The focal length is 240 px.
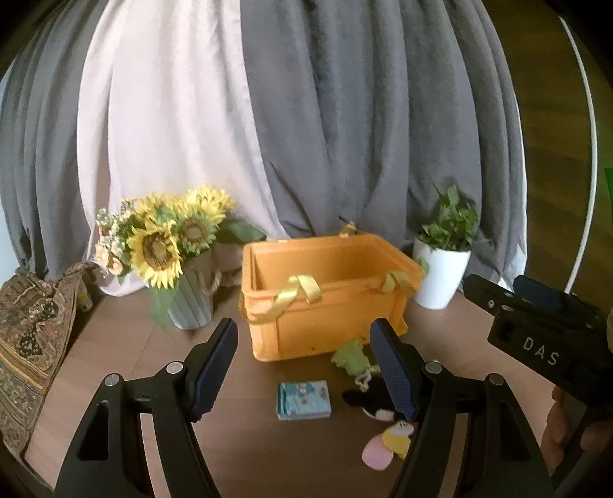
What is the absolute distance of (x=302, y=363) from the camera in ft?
1.20

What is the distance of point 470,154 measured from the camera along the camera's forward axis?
0.40m

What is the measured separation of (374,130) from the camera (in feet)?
1.52

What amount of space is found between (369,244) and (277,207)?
0.808 ft

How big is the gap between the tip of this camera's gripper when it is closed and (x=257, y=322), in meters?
0.22

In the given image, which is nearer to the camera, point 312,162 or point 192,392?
point 192,392

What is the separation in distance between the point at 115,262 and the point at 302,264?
359 mm

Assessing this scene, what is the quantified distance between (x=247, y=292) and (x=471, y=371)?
1.343ft

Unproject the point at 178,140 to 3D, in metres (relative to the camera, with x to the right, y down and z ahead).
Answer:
(-0.270, -0.260, 0.409)

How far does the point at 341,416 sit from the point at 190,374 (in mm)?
286

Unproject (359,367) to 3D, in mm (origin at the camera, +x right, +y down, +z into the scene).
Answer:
(86, 164, 327)

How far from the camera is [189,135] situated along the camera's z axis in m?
0.41

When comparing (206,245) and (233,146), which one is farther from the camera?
(233,146)

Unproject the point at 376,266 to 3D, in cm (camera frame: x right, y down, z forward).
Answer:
(15.8, 1.3, 49.6)

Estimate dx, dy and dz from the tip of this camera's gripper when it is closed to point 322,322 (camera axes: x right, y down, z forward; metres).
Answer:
(0.030, 0.063, 0.232)

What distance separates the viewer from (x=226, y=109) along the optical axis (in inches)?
15.09

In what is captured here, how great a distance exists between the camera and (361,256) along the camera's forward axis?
51.6 centimetres

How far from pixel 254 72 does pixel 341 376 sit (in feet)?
2.08

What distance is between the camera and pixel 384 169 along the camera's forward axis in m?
0.45

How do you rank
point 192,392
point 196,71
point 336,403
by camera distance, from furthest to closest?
point 196,71, point 336,403, point 192,392

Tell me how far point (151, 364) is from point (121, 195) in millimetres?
375

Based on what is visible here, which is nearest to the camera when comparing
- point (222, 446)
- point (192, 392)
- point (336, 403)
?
point (192, 392)

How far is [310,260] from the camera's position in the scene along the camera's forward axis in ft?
1.61

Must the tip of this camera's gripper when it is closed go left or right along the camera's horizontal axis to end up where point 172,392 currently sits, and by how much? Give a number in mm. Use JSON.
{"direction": "left", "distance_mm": 43}

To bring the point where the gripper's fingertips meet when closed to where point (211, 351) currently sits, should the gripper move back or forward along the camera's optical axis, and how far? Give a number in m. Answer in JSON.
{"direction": "back", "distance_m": 0.048}

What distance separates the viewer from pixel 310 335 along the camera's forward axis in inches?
14.62
